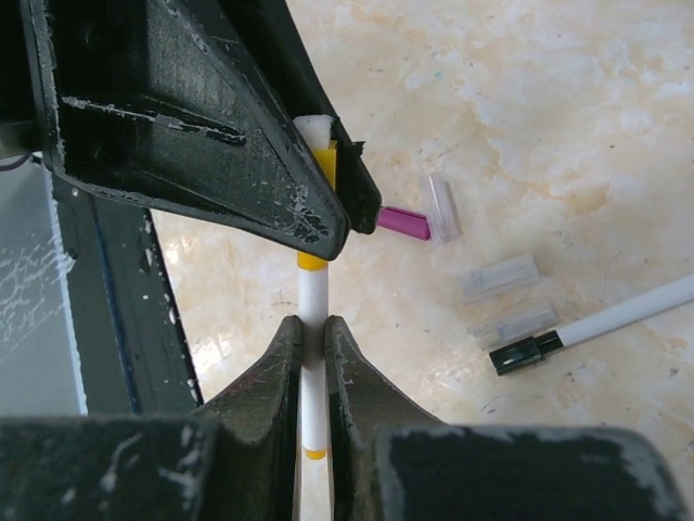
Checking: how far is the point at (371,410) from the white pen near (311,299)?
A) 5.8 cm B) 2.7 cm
A
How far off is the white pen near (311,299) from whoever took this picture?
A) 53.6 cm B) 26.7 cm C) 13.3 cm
C
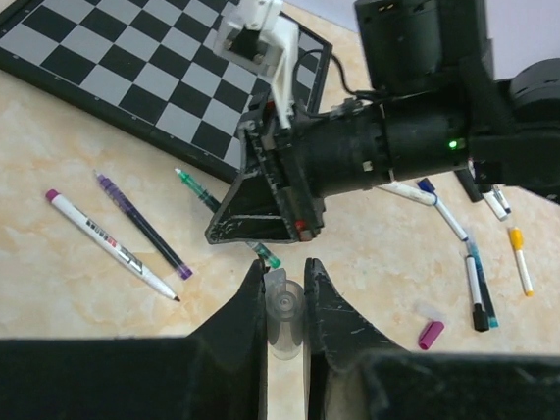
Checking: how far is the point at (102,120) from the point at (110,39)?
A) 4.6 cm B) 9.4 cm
B
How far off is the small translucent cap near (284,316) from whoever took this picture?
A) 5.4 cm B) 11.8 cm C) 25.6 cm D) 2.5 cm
B
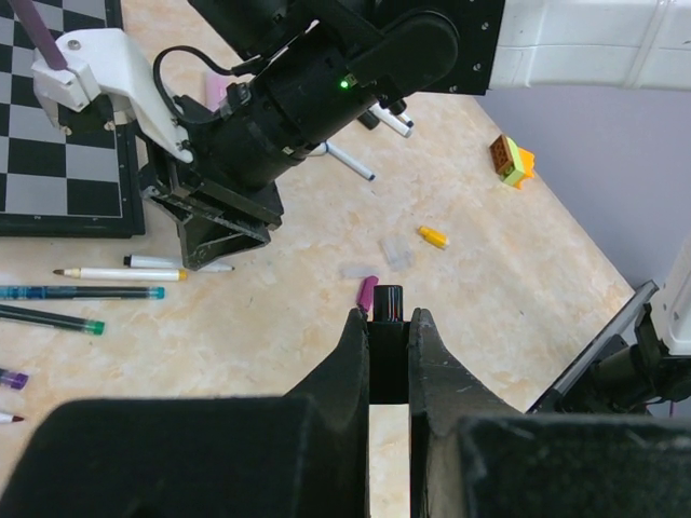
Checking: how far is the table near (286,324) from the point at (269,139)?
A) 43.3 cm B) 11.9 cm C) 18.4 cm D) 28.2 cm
C
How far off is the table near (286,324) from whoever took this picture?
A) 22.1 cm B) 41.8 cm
B
